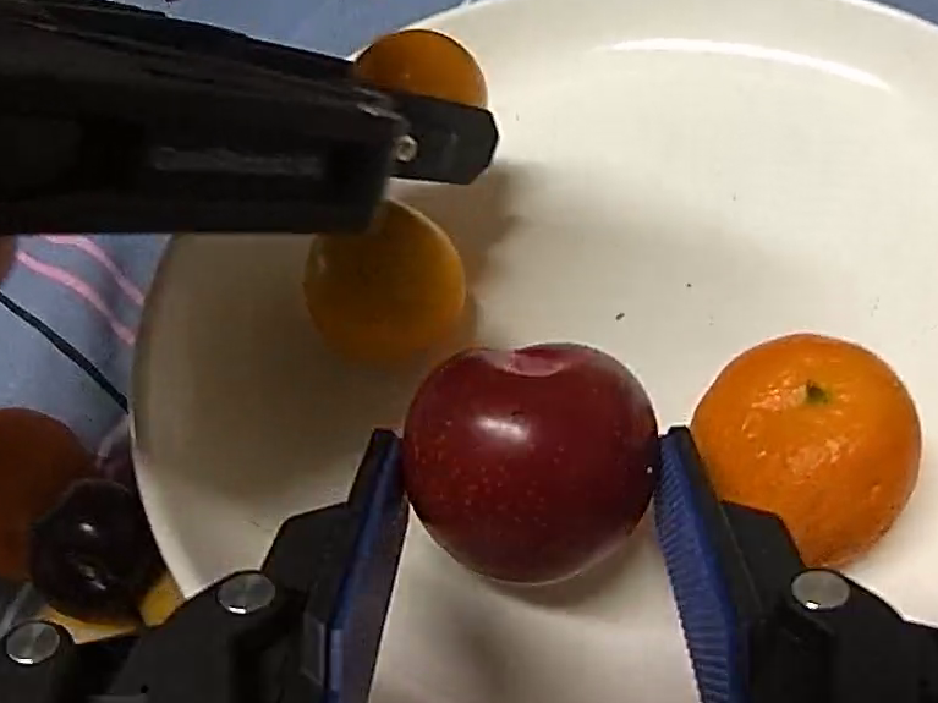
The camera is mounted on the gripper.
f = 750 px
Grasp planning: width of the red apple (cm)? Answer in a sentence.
I'd put it at 3.9 centimetres.
